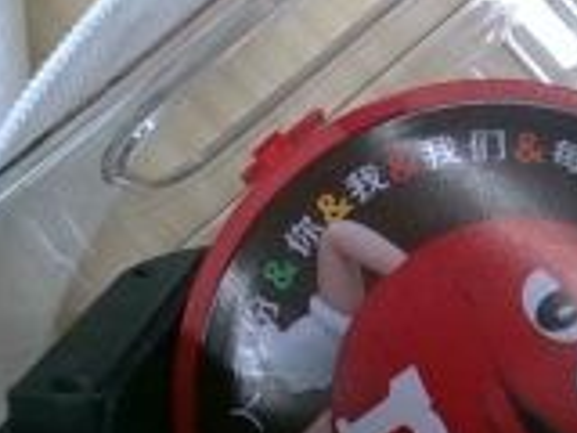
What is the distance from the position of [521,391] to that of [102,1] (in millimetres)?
97

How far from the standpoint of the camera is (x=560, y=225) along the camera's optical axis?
6.4cm

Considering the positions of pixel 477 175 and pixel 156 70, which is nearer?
pixel 477 175

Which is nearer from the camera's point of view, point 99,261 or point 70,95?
point 70,95

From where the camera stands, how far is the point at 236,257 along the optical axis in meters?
0.069

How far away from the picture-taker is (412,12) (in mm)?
160

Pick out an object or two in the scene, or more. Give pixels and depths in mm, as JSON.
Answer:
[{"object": "red-rimmed candy tin", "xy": [499, 387], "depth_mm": 63}]

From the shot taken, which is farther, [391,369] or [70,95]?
[70,95]

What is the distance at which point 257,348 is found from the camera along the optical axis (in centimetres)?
6.8

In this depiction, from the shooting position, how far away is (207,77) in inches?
6.48

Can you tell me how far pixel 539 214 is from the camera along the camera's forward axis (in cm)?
6.4

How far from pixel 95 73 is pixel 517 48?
8.1 centimetres

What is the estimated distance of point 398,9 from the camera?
0.160m

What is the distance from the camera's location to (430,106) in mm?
68

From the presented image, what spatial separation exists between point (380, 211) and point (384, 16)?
10.3 cm

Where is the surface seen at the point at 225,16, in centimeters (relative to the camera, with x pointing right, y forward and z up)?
(-1.1, 15.5, 3.8)

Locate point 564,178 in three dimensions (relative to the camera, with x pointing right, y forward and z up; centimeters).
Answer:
(2.4, 6.5, 0.3)
